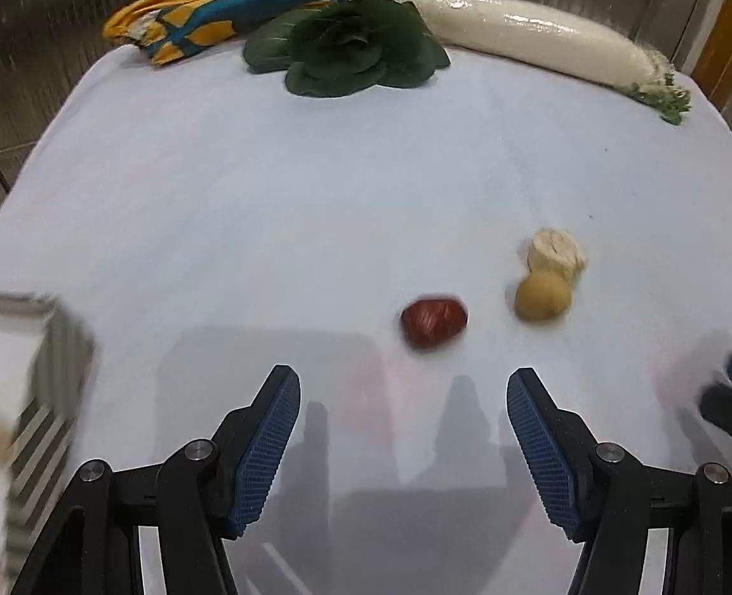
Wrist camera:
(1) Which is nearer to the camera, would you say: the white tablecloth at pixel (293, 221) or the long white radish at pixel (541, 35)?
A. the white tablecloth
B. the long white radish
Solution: A
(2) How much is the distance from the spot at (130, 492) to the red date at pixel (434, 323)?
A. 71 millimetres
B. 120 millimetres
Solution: B
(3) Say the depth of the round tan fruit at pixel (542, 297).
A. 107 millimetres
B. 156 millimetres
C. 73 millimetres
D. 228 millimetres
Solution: B
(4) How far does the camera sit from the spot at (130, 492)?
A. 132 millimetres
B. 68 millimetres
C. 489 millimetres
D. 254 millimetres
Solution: B
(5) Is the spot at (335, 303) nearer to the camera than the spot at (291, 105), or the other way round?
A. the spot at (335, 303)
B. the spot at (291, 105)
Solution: A
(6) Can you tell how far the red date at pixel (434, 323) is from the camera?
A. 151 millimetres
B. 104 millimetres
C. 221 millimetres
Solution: A
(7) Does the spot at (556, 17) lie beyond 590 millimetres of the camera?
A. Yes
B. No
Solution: B
